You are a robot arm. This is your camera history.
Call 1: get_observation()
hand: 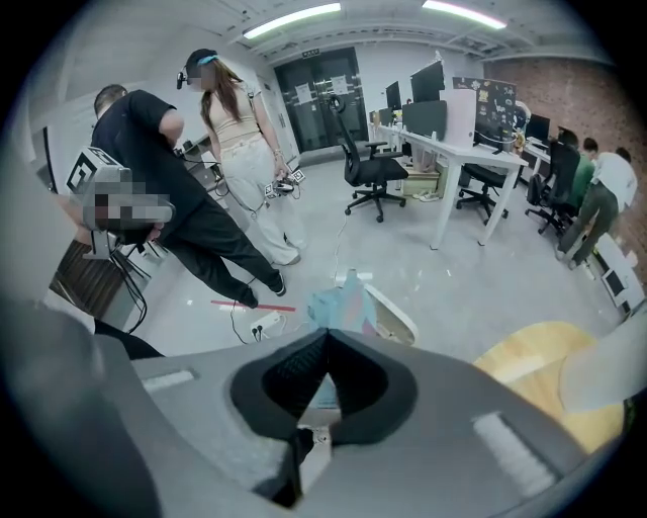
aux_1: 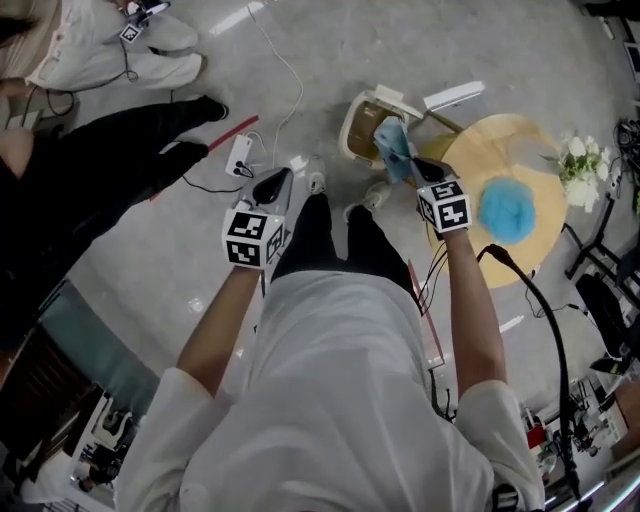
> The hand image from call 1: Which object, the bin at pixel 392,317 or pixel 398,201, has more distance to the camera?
Pixel 398,201.
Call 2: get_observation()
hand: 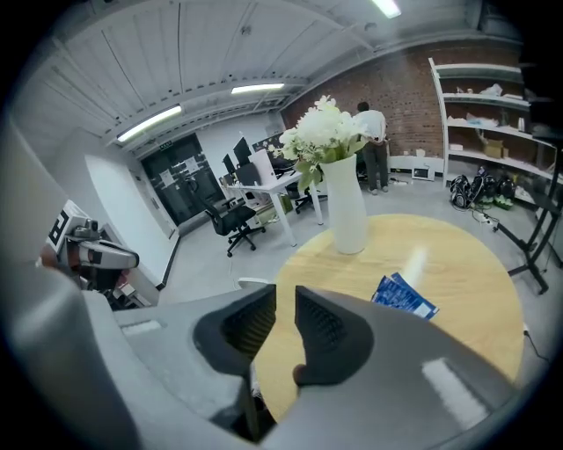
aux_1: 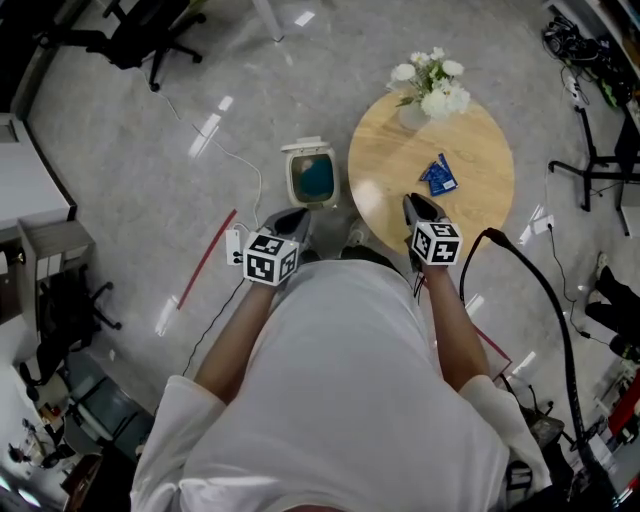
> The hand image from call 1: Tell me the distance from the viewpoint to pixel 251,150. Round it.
~73 cm.
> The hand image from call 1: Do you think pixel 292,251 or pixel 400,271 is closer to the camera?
Pixel 400,271.
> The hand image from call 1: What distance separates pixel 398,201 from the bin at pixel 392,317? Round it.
~166 cm.
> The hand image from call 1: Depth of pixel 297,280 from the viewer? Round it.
~117 cm.
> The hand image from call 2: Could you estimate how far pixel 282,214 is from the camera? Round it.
~133 cm.
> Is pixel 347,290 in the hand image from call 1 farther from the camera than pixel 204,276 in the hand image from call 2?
Nope.
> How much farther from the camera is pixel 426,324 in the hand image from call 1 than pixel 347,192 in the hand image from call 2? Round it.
50 cm.
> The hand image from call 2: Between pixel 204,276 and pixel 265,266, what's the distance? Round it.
~91 cm.
